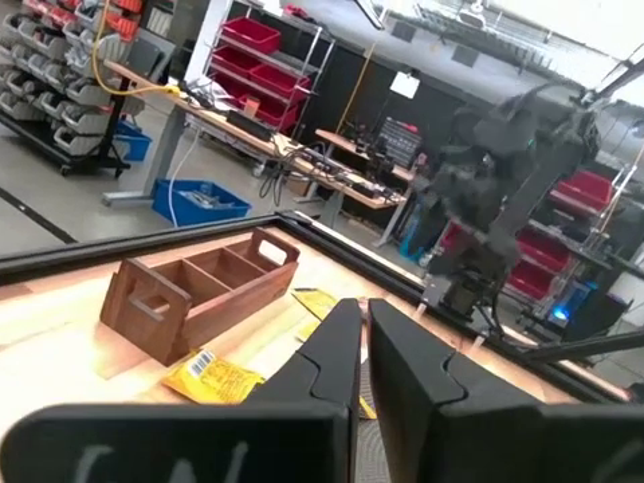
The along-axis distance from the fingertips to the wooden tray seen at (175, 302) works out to 21.5cm.
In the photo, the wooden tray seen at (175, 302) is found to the left of the gripper.
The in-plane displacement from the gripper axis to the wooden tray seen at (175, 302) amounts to 13.2cm left and 10.7cm down.
